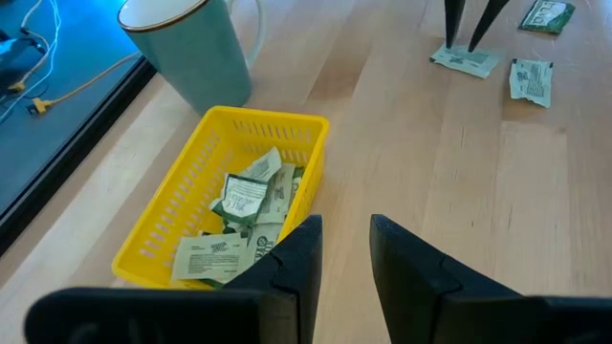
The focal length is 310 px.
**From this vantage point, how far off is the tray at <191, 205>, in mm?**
About 258 millimetres

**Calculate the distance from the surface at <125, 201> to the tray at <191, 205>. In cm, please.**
About 10.2 centimetres

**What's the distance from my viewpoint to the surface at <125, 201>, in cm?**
About 31.1 centimetres

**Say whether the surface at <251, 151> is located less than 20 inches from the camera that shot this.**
Yes

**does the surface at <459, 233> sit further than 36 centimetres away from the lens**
No

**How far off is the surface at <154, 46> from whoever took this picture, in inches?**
About 10.5 inches

